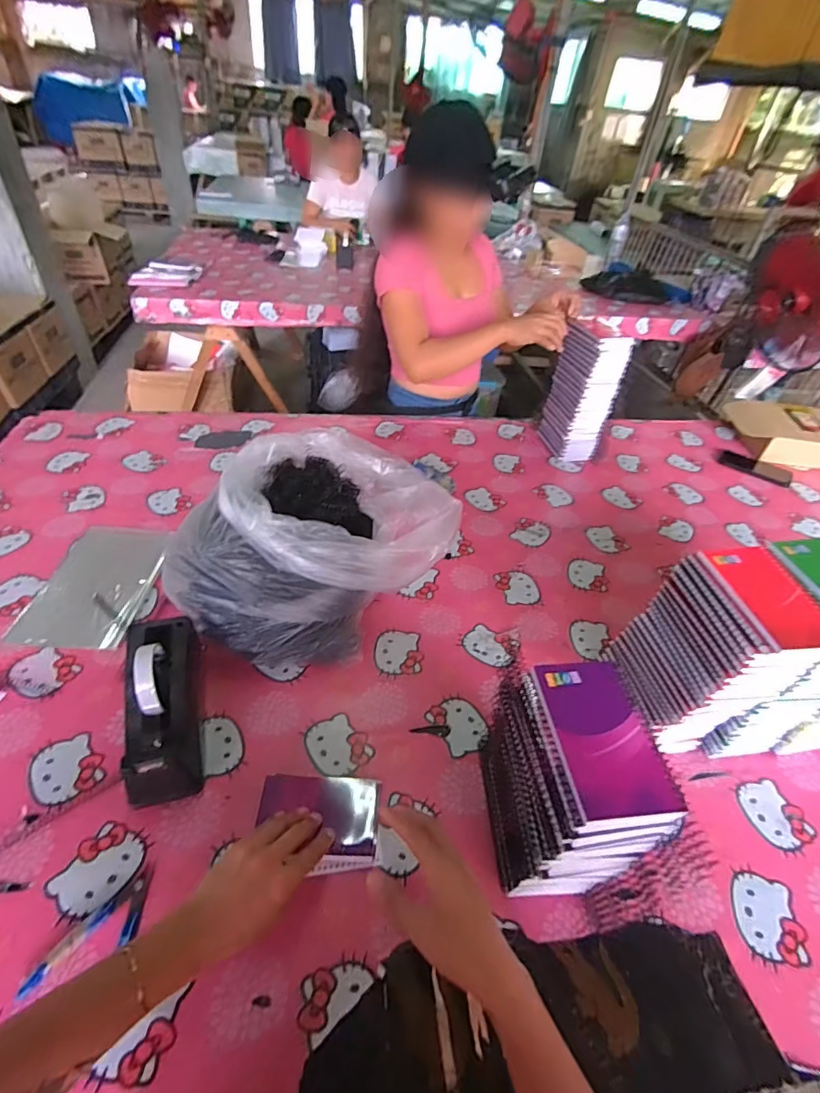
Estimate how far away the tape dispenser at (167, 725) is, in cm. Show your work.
Edge pixels: (160, 620), (162, 804)
Physical span ≈ 22.1 cm
Apparent span = sqrt((162 - 160)^2 + (804 - 620)^2) = 184 px
Focal length ≈ 490 px
Distance from the camera = focal length * physical span / apparent span = 490 * 22.1 / 184 = 58.9 cm
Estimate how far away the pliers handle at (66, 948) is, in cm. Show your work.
Edge pixels: (14, 1007), (117, 928)
Physical span ≈ 12.2 cm
Apparent span = sqrt((117 - 14)^2 + (1007 - 928)^2) = 130 px
Distance from the camera = focal length * physical span / apparent span = 490 * 12.2 / 130 = 46.0 cm
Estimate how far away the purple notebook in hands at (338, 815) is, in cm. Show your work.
Edge pixels: (256, 823), (378, 823)
Physical span ≈ 14.2 cm
Apparent span = 378 - 256 = 122 px
Distance from the camera = focal length * physical span / apparent span = 490 * 14.2 / 122 = 57.0 cm
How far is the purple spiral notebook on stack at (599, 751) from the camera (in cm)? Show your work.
Edge pixels: (579, 663), (636, 817)
Physical span ≈ 13.3 cm
Apparent span = sqrt((636 - 579)^2 + (817 - 663)^2) = 164 px
Distance from the camera = focal length * physical span / apparent span = 490 * 13.3 / 164 = 39.7 cm
